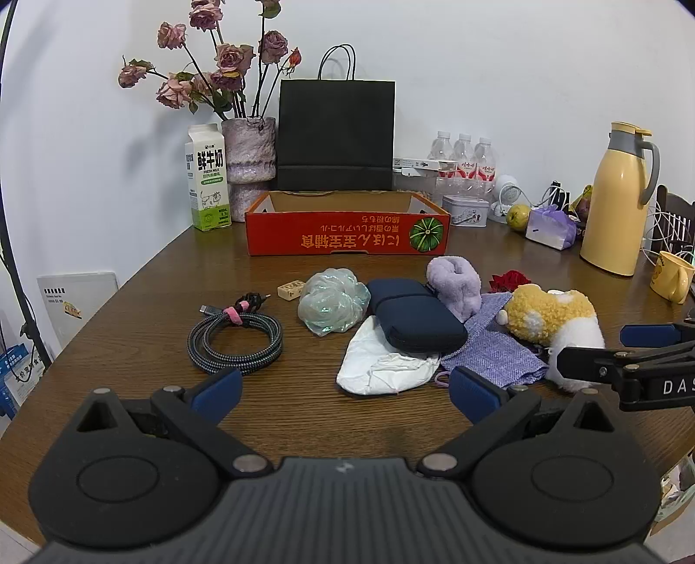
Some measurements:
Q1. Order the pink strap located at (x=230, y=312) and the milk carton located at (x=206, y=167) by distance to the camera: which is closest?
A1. The pink strap

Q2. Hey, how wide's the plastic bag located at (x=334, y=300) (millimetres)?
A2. 66 millimetres

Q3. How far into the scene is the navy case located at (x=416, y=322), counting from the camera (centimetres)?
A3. 26.8 centimetres

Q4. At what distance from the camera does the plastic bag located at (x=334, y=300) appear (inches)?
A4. 11.6 inches

